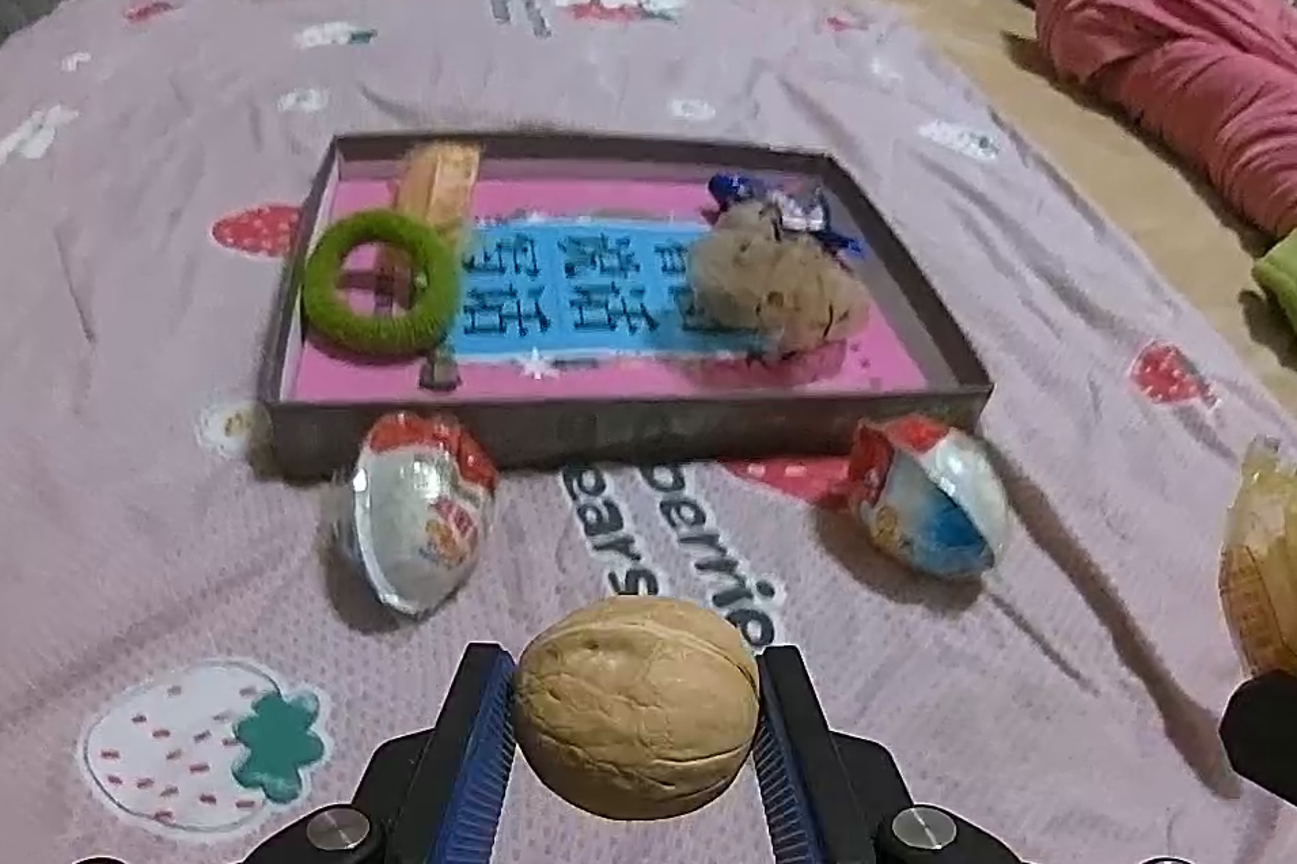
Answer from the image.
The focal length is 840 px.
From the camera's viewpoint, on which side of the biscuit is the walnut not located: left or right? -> left
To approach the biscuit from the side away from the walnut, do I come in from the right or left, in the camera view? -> left
